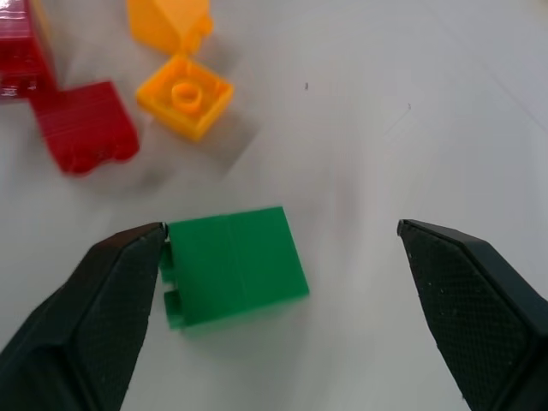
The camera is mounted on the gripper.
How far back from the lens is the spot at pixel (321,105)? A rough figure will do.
18 cm.
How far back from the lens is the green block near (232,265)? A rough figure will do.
11 cm.
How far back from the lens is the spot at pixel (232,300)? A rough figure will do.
10 cm.
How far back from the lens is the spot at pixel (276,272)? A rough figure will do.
11 cm.
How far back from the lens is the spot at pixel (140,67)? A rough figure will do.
16 cm.
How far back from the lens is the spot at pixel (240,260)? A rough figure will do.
11 cm.
